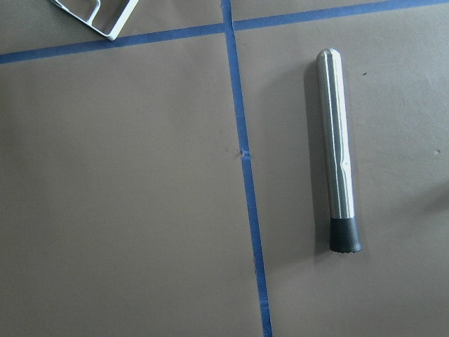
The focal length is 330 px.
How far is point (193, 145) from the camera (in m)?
0.351
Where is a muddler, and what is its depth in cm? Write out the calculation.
Pixel: (337, 152)
Endpoints: (331, 48), (346, 253)
Apparent span = √((346 - 331)² + (253 - 48)²) = 206 px
True span ≈ 20.8 cm
Distance = focal length × true span / apparent span = 330 × 20.8 / 206 = 33.3 cm
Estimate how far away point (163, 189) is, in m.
0.354
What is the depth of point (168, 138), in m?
0.351
